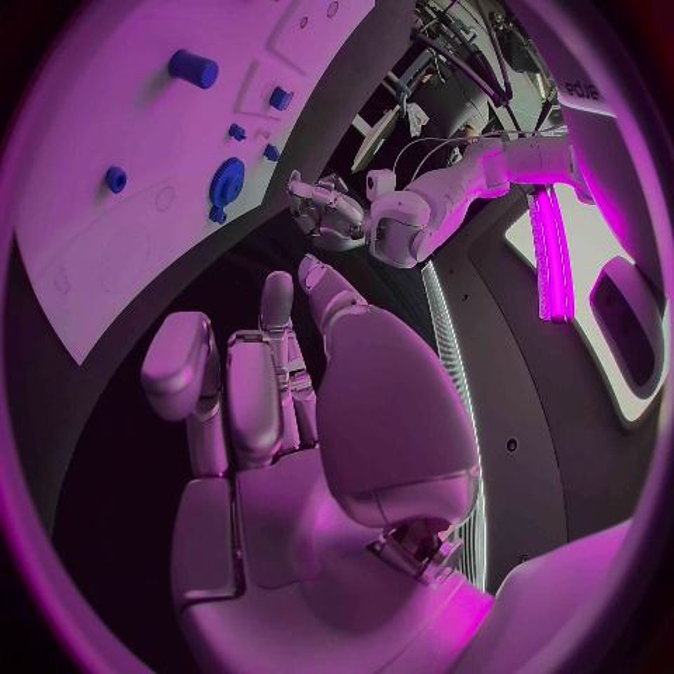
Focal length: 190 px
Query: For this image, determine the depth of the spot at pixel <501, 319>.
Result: About 135.9 centimetres
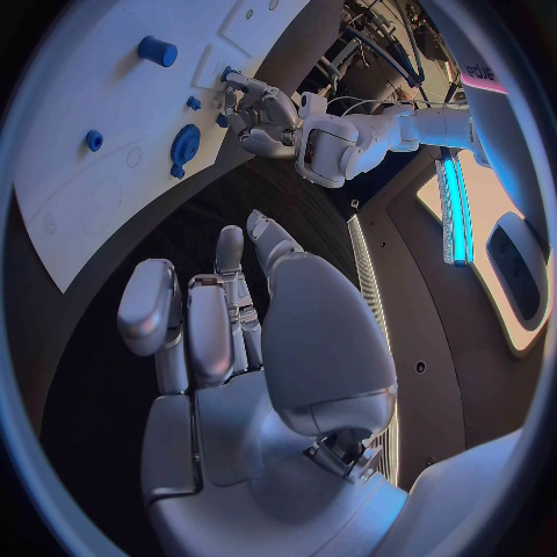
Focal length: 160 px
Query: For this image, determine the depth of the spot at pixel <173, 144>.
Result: About 17.5 centimetres
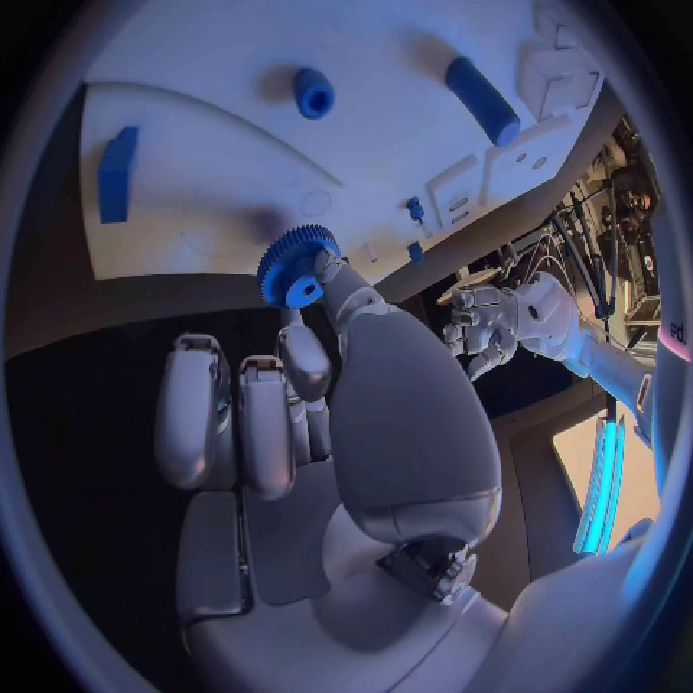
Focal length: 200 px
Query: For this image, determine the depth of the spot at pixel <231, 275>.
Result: About 15.8 centimetres
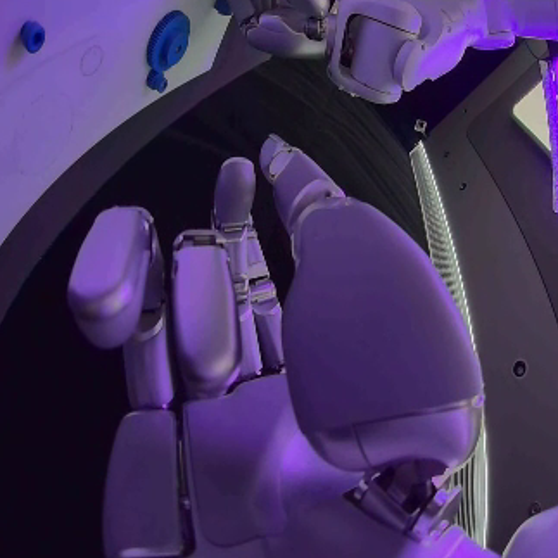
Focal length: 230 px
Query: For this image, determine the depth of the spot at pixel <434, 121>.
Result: About 248.9 centimetres
